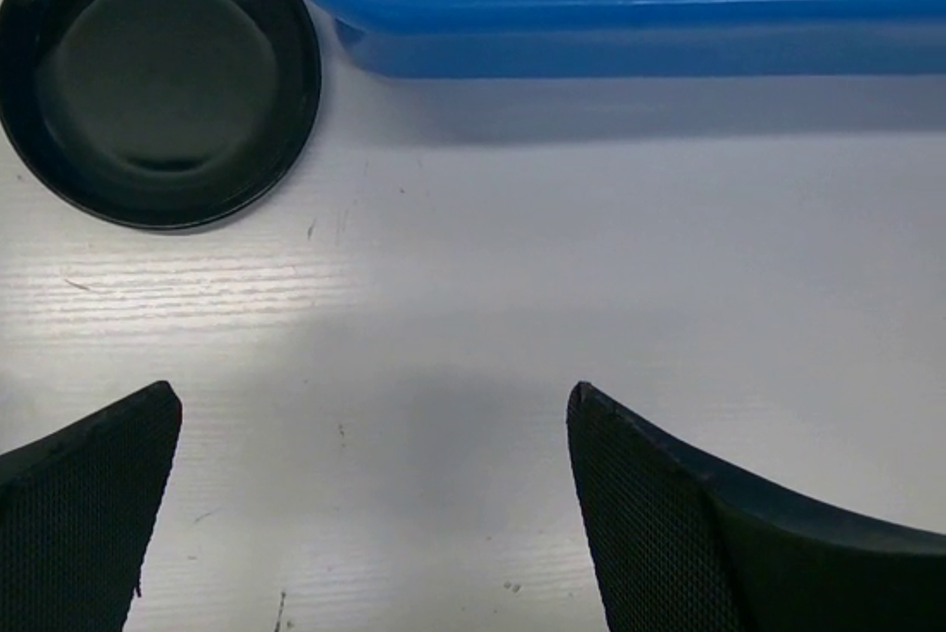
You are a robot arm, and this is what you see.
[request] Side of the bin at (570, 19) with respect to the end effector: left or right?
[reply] right
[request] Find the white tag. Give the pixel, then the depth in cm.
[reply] white tag not visible
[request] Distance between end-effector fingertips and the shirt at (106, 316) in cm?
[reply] not found
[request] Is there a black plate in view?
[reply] yes
